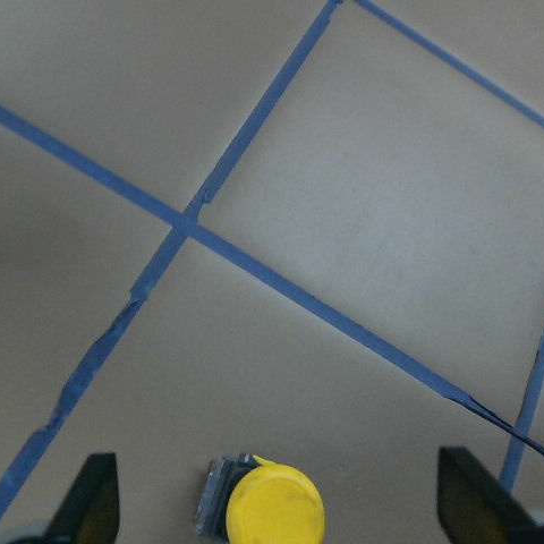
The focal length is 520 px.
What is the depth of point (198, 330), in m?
0.287
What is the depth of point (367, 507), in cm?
28.3
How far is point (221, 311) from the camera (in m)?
0.294
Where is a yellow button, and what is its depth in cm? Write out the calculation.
Pixel: (275, 504)
Edge pixels: (229, 503), (322, 503)
Size in the image = 322 - 229 = 93 px
Physical size ≈ 3.8 cm
Distance = focal length * physical size / size in the image = 520 * 3.8 / 93 = 21.2 cm
